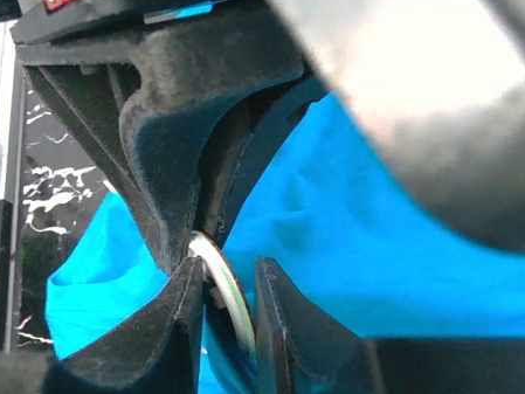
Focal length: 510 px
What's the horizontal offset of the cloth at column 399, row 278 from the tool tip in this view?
75 millimeters to the right.

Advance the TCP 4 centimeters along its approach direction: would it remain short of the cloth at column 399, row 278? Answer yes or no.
No.

